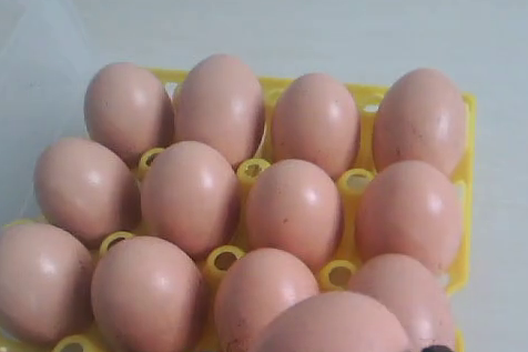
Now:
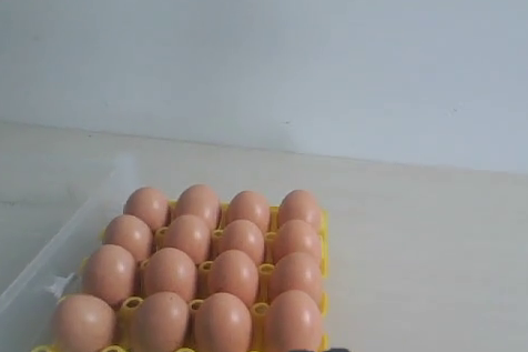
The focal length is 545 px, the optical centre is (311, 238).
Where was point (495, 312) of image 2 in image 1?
out of view
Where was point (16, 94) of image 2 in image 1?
out of view
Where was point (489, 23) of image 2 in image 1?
out of view
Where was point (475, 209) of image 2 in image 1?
out of view
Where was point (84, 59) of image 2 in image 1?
out of view
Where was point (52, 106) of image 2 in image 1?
out of view
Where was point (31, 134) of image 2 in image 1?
out of view
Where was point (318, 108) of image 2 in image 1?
out of view
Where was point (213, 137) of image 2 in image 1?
out of view
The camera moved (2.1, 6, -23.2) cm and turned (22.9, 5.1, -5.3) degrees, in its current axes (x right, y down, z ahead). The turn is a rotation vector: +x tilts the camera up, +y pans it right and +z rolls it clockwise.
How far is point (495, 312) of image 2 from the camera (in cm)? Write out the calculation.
Match in image 1: out of view, so can't triangulate
Depth by eye ≈ 49.6 cm
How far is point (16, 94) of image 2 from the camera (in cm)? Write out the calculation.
Match in image 1: out of view, so can't triangulate
Depth by eye ≈ 78.0 cm
